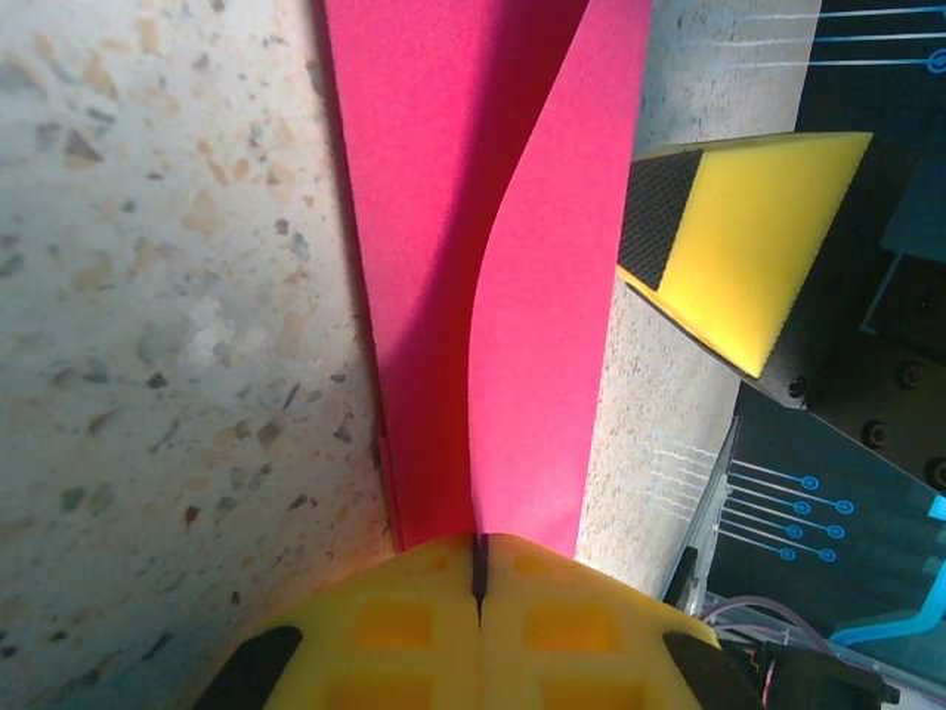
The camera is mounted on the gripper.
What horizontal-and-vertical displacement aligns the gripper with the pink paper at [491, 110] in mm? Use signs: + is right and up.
+1, +67
